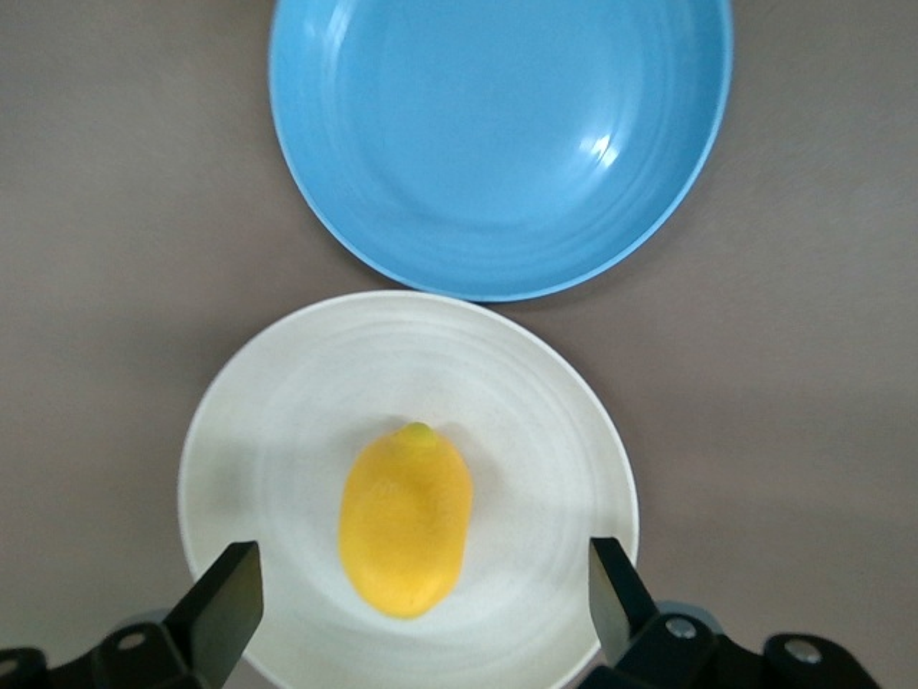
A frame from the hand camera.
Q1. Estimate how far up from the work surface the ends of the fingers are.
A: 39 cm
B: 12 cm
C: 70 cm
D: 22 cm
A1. B: 12 cm

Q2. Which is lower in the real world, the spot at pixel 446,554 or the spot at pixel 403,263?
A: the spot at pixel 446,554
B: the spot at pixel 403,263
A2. B: the spot at pixel 403,263

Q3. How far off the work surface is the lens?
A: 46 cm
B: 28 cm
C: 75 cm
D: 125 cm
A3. B: 28 cm

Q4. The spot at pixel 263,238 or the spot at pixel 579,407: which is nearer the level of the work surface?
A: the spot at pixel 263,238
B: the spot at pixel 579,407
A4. A: the spot at pixel 263,238

